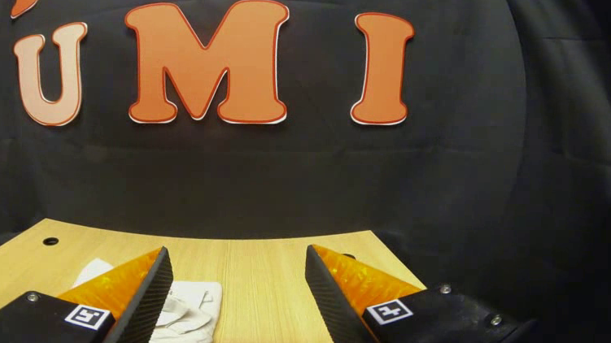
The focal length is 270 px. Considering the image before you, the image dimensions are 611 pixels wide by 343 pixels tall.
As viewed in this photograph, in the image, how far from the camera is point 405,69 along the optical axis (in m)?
0.574

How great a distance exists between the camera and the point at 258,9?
43.4cm

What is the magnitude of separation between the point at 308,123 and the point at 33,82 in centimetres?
73.9

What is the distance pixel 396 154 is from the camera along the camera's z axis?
0.672 meters

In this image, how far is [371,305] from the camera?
9.7 centimetres

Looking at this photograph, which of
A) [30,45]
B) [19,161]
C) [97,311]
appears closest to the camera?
[97,311]

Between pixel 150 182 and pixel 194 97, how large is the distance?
26.9 cm

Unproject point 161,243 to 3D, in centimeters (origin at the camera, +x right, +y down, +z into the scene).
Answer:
(-37.6, 23.9, 61.4)

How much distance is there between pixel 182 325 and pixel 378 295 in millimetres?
358

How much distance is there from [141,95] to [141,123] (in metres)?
0.073

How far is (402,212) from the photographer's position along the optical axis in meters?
0.771

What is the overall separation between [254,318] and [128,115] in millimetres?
555

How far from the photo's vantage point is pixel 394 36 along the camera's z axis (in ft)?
1.744

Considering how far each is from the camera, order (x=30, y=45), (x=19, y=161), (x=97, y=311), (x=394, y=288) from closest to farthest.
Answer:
(x=97, y=311) < (x=394, y=288) < (x=30, y=45) < (x=19, y=161)

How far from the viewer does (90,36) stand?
1.166 ft

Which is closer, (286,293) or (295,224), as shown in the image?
(286,293)

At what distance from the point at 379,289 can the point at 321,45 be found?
0.539 metres

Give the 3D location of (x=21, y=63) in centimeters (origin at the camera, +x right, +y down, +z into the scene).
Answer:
(-73.0, -30.8, 31.0)

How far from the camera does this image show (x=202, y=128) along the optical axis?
0.523 m

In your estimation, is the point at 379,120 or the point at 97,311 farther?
the point at 379,120

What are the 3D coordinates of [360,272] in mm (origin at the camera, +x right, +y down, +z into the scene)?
(32, 59, 126)

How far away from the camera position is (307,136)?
590mm

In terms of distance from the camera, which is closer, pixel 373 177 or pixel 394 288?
pixel 394 288
